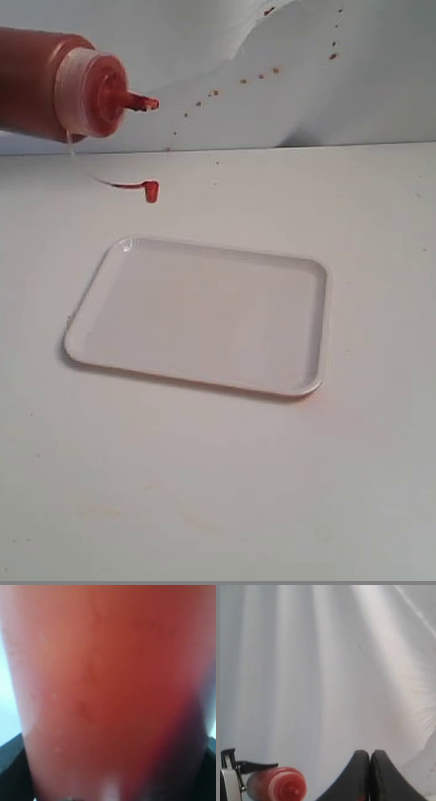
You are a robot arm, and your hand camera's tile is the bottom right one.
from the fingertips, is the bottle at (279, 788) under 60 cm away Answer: yes
